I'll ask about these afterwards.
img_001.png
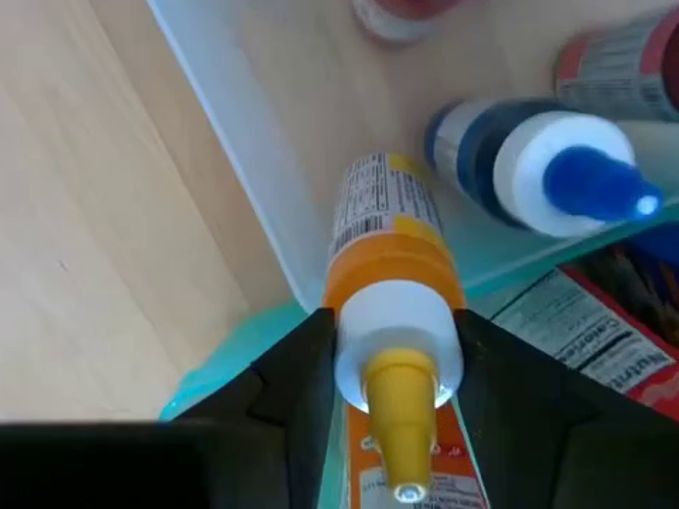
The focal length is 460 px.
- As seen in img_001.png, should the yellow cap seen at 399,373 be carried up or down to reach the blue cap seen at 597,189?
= up
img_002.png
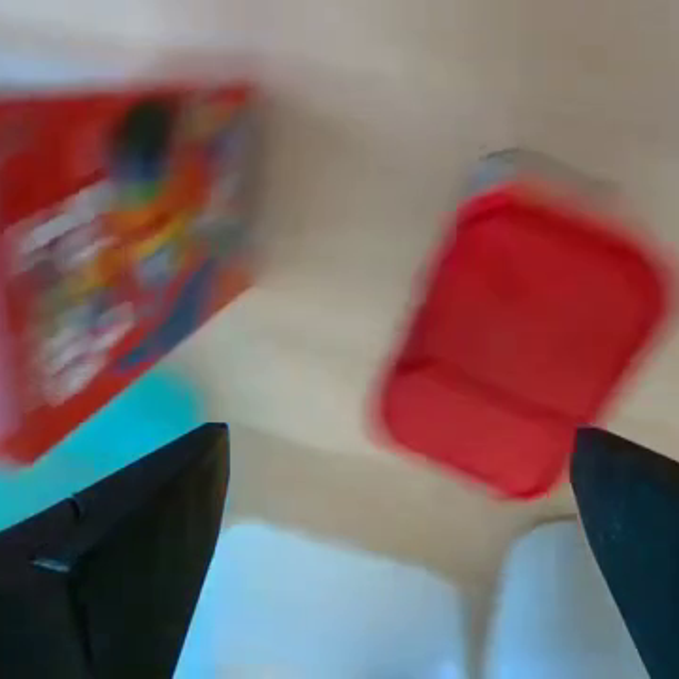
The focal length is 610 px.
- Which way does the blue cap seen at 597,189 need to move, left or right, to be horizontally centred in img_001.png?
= left
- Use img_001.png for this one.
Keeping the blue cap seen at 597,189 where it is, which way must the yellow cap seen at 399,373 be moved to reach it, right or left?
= right
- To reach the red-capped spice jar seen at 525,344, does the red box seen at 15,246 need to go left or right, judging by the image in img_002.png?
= right
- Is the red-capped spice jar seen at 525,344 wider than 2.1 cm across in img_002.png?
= yes
